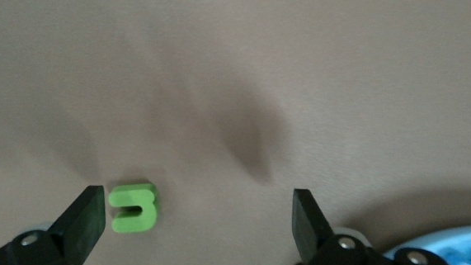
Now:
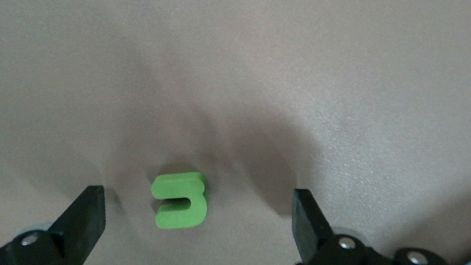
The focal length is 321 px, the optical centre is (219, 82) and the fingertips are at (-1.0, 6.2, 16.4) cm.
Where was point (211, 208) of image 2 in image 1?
[162, 214]
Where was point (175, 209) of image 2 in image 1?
[129, 215]
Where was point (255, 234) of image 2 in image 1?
[200, 236]
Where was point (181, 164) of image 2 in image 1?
[137, 175]
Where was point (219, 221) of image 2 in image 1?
[168, 225]
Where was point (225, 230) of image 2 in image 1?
[173, 233]
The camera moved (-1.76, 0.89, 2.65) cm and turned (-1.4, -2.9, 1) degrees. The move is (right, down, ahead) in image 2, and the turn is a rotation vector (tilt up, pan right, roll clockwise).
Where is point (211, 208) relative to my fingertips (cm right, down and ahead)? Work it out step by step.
In image 1: (162, 214)
Lens distortion: small
Corrected for the turn = (162, 214) rotated by (1.4, 2.9, -1) degrees = (181, 205)
Disparity in x = 181 − 211 = -30 px
Pixels from centre = 181 − 219 = -38 px
Depth = (focal length × move right − pixels from centre × move ahead) / disparity = (321 × (-1.76) − (-38) × 2.65) / (-30) = (-564.96 − (-100.7)) / (-30) = -464.26 / (-30) = 15.5 cm
Right of the camera = (x − centre x) × depth / focal length = (211 − 219) × 15.5 / 321 = -0.4 cm
Down from the camera = (y − centre y) × depth / focal length = (208 − 82) × 15.5 / 321 = 6.1 cm
From the fingertips = (right, down, depth) − fingertips = (-0.4, 6.1, 15.5) − (-1.0, 6.2, 16.4) = (0.6, -0.1, -0.9) cm
Between the fingers? yes
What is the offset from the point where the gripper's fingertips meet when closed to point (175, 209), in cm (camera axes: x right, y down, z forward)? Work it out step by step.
In image 1: (129, 215)
Lens distortion: small
Corrected for the turn = (129, 215) rotated by (1.4, 2.9, -1) degrees = (149, 206)
Disparity in x = 149 − 175 = -26 px
Pixels from centre = 149 − 219 = -70 px
Depth = (focal length × move right − pixels from centre × move ahead) / disparity = (321 × (-1.76) − (-70) × 2.65) / (-26) = (-564.96 − (-185.5)) / (-26) = -379.46 / (-26) = 14.6 cm
Right of the camera = (x − centre x) × depth / focal length = (175 − 219) × 14.6 / 321 = -2.0 cm
Down from the camera = (y − centre y) × depth / focal length = (209 − 82) × 14.6 / 321 = 5.8 cm
From the fingertips = (right, down, depth) − fingertips = (-2.0, 5.8, 14.6) − (-1.0, 6.2, 16.4) = (-1.0, -0.4, -1.8) cm
Between the fingers? yes
